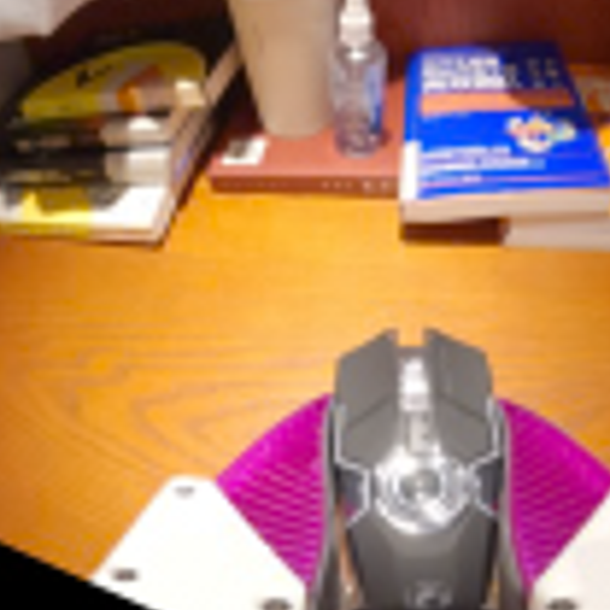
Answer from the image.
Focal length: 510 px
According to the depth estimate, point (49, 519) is 27.9 centimeters from the camera.
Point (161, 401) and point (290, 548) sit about 25.2 centimeters from each other.
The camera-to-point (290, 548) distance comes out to 8.8 centimeters.
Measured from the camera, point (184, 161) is 41.5 centimeters away.
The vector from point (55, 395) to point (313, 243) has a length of 22.6 centimeters.
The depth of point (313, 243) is 38.2 centimeters.
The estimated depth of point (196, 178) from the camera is 44.5 centimeters.
